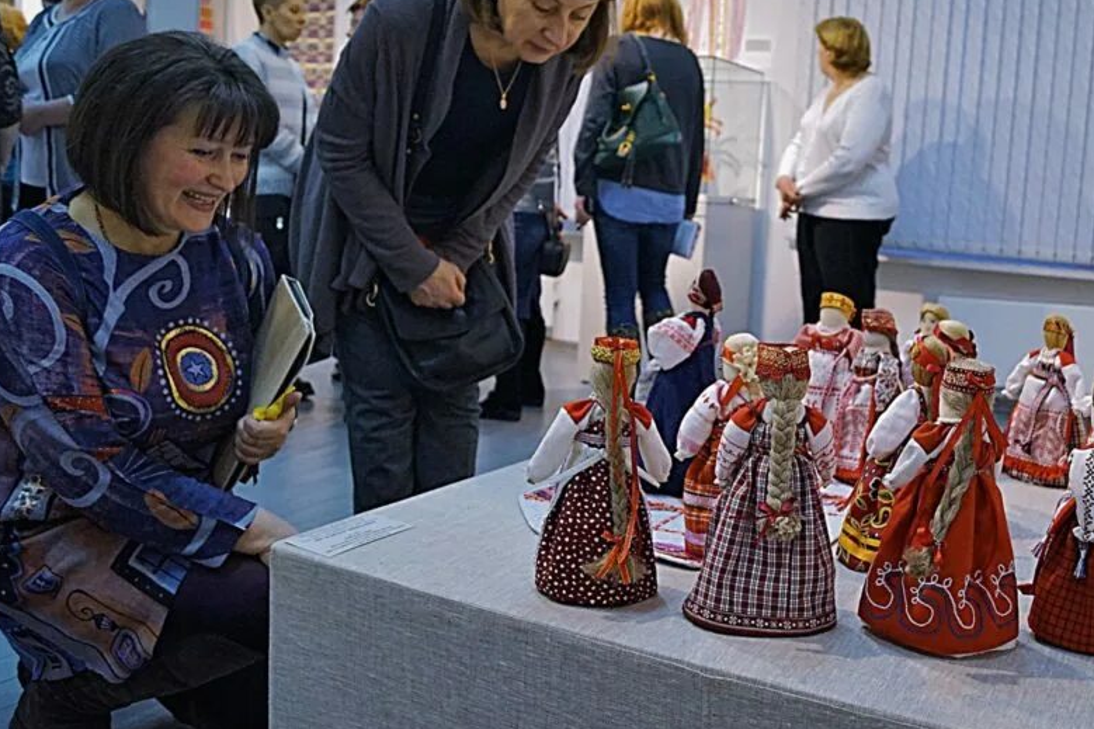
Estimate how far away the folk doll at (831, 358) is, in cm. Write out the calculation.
Edges: (839, 293), (811, 407)
Actual size ≈ 20.5 cm
Size in pixels = sqrt((839 - 811)^2 + (407 - 293)^2) = 117 px
Focal length ≈ 1140 px
Distance = focal length * actual size / size in pixels = 1140 * 20.5 / 117 = 199.7 cm
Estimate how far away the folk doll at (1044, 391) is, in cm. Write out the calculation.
Edges: (1049, 314), (1046, 487)
Actual size ≈ 30.7 cm
Size in pixels = sqrt((1049 - 1046)^2 + (487 - 314)^2) = 173 px
Distance = focal length * actual size / size in pixels = 1140 * 30.7 / 173 = 202.3 cm
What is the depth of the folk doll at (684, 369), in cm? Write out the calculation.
Edges: (694, 280), (680, 495)
Actual size ≈ 33.8 cm
Size in pixels = sqrt((694 - 680)^2 + (495 - 280)^2) = 215 px
Distance = focal length * actual size / size in pixels = 1140 * 33.8 / 215 = 179.2 cm
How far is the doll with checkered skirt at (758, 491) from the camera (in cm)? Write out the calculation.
Edges: (760, 343), (760, 636)
Actual size ≈ 32.0 cm
Size in pixels = 636 - 343 = 293 px
Distance = focal length * actual size / size in pixels = 1140 * 32.0 / 293 = 124.5 cm
